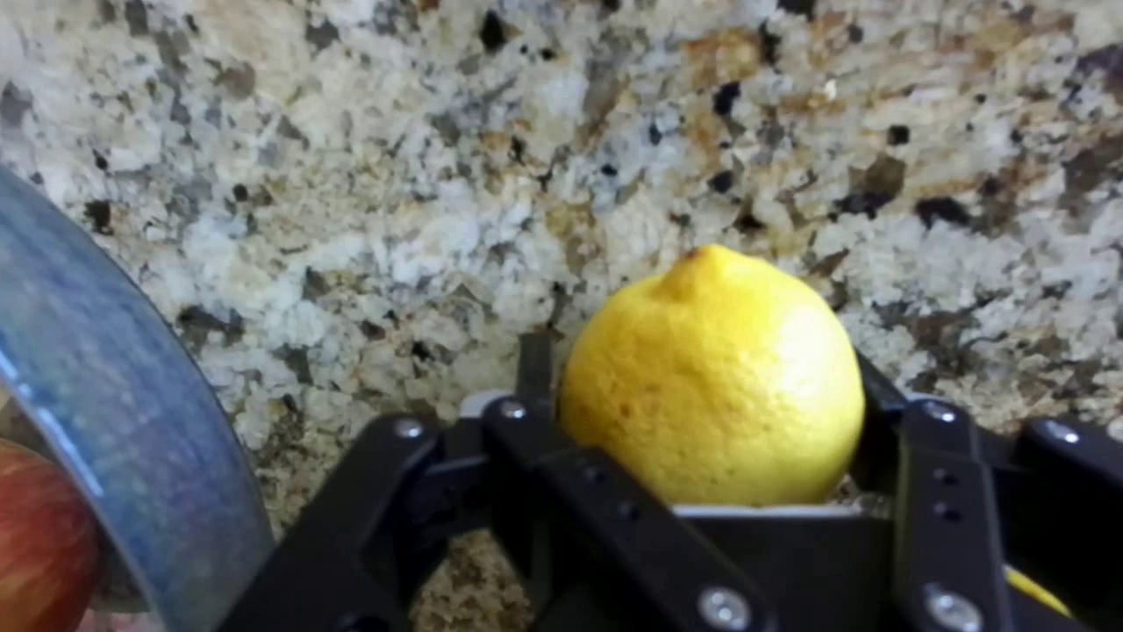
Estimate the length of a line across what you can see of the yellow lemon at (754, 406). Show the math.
Actual size ≈ 5.8 cm
Opposite edges: (605, 302), (847, 471)
Apparent size = sqrt((847 - 605)^2 + (471 - 302)^2) = 295 px
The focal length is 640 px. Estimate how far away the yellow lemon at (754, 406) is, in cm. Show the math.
Distance from the camera = focal length * actual size / apparent size = 640 * 5.8 / 295 = 12.6 cm
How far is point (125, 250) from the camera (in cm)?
18.7
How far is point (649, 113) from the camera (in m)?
0.157
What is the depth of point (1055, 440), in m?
0.113
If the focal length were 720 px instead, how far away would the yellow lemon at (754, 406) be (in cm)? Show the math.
Distance from the camera = focal length * actual size / apparent size = 720 * 5.8 / 295 = 14.2 cm
